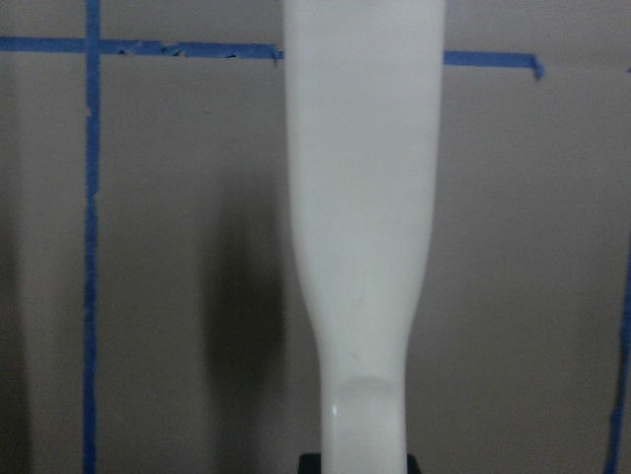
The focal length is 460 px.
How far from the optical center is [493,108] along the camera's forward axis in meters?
0.32

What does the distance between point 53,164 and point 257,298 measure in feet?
0.57

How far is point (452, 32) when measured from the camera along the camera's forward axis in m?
0.32

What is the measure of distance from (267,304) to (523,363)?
0.20 metres

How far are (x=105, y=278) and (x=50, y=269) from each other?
0.130 feet

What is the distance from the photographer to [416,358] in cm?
33.9

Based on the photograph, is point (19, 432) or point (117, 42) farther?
point (19, 432)

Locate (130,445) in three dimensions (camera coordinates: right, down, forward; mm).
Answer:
(-140, 158, 342)

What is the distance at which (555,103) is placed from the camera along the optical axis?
0.32 meters

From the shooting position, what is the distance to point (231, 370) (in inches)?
13.32

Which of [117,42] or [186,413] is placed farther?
[186,413]

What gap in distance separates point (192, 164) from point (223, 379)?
0.16 metres

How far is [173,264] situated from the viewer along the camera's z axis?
331 mm

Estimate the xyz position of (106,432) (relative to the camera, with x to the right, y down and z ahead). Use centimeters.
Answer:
(-15.7, 14.7, 34.1)

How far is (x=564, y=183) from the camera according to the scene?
330 mm

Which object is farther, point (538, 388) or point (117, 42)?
point (538, 388)

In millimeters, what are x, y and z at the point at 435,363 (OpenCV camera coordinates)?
(88, 96, 340)

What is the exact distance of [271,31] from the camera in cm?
31.6

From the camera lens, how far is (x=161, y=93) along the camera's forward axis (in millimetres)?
319

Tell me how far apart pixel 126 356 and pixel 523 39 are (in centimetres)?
36.5
